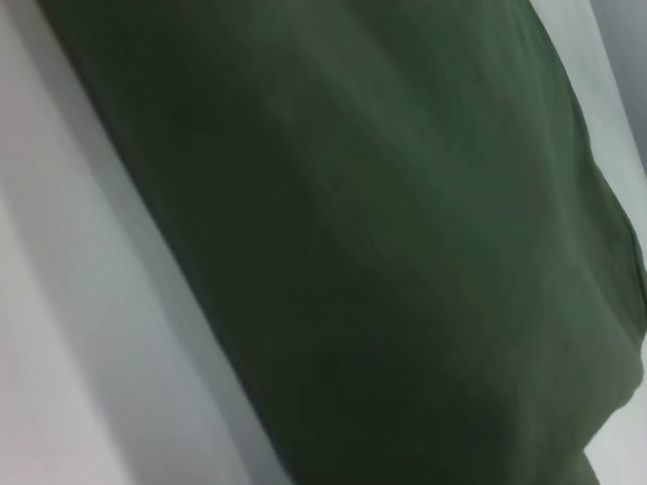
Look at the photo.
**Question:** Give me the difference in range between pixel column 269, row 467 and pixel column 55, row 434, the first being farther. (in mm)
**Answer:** around 42 mm

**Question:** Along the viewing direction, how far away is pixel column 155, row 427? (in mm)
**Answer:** around 159 mm

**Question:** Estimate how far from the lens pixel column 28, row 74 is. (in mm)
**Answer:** around 156 mm

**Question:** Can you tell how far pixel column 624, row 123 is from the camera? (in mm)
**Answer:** around 694 mm

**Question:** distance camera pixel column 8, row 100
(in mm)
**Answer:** around 151 mm

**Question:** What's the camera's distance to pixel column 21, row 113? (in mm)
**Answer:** around 152 mm

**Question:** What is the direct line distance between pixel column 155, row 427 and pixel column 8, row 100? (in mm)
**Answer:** around 68 mm

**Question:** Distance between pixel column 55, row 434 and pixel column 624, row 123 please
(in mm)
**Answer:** around 647 mm

